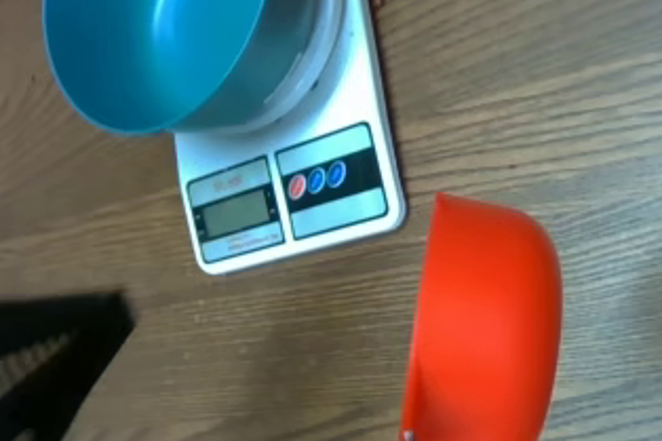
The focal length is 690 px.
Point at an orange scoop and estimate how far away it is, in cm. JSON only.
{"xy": [488, 307], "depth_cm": 12.3}
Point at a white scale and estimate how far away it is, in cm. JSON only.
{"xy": [291, 184], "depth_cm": 41.2}
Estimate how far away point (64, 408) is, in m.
0.241
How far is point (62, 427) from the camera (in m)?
0.240
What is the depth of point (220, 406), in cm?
45.5
